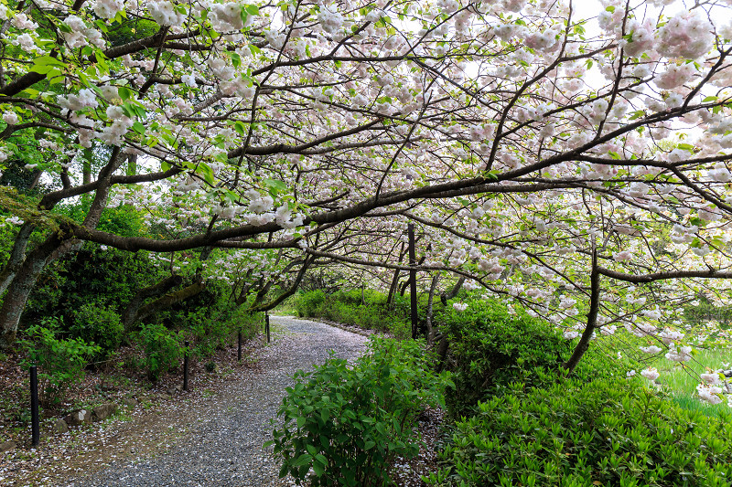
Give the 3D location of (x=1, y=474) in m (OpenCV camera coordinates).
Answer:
(-3.08, 1.95, 3.18)

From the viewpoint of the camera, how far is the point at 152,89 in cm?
426

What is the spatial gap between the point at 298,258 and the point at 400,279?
6075 millimetres

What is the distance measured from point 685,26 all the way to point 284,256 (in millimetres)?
8669

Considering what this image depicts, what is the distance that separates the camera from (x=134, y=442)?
4.10 meters

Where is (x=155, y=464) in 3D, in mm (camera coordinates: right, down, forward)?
(-2052, 2154, 3664)

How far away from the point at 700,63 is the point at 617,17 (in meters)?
0.63

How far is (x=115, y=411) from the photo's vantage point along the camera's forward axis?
15.4 ft

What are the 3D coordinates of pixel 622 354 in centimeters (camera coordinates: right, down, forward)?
(312, 136, 457)

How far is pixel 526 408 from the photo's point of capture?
7.81ft

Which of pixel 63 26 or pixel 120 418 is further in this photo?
pixel 120 418

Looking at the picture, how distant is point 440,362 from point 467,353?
82cm

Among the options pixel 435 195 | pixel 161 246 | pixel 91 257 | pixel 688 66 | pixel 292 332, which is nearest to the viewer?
pixel 688 66

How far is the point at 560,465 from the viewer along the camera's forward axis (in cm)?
183

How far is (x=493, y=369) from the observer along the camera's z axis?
380 cm

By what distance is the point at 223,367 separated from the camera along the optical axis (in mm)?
7625

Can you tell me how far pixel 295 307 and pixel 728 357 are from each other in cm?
1997

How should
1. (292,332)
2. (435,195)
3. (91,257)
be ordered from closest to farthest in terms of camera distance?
(435,195)
(91,257)
(292,332)

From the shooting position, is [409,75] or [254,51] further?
[409,75]

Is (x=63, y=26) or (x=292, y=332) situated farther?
(x=292, y=332)

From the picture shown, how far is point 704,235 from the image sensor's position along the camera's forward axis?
3600 millimetres

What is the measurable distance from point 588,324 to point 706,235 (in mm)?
1389

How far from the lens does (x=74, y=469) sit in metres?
3.43
